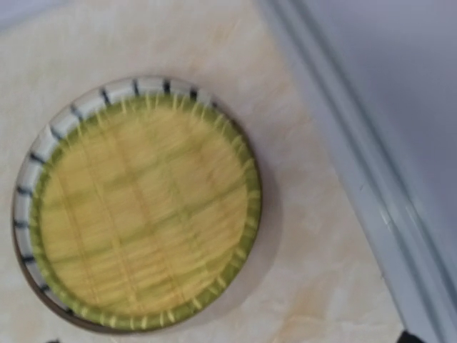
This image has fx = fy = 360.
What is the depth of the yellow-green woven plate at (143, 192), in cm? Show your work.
True size ≈ 18.1 cm
Edges: (43, 282), (236, 126)
Size in the image = sqrt((236 - 43)^2 + (282 - 126)^2) = 248 px
Depth = focal length * true size / size in the image = 360 * 18.1 / 248 = 26.3 cm
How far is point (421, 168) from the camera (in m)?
0.29
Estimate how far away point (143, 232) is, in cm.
26.0
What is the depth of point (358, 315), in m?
0.25
